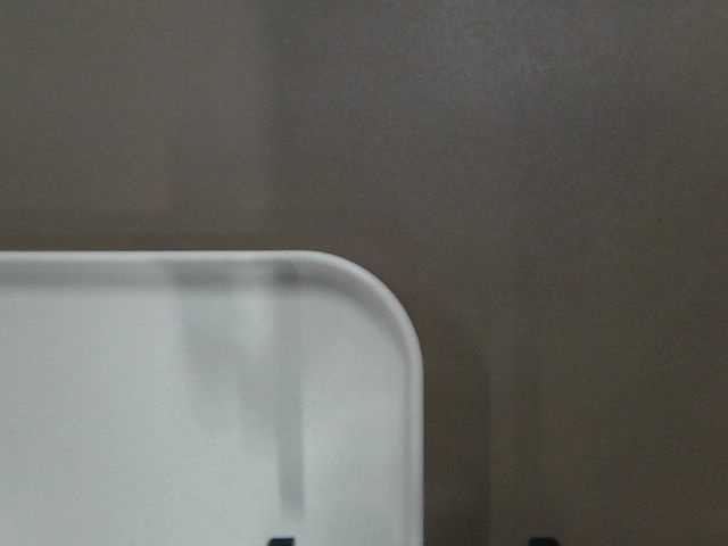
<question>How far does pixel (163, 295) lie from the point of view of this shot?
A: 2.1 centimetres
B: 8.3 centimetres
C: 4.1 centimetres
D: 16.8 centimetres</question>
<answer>D: 16.8 centimetres</answer>
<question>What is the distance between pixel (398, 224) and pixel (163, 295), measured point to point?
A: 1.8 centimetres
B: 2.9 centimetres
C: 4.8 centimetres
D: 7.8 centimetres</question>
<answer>D: 7.8 centimetres</answer>
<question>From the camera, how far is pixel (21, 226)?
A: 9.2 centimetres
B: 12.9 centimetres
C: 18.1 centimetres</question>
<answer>C: 18.1 centimetres</answer>
